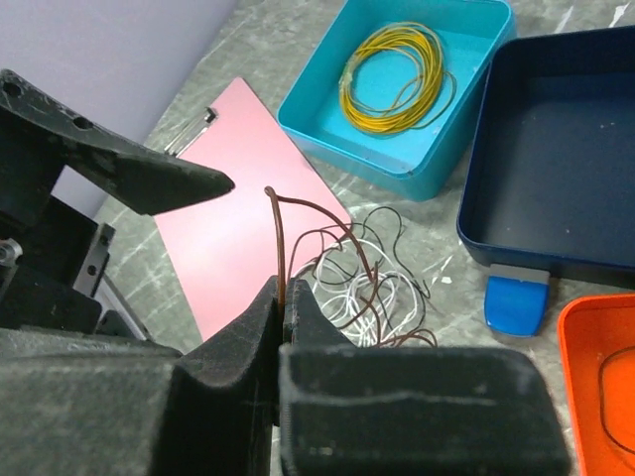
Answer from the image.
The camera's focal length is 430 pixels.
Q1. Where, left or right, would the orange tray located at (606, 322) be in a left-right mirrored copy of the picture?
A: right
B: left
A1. B

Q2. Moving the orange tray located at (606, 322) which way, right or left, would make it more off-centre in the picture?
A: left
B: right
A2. B

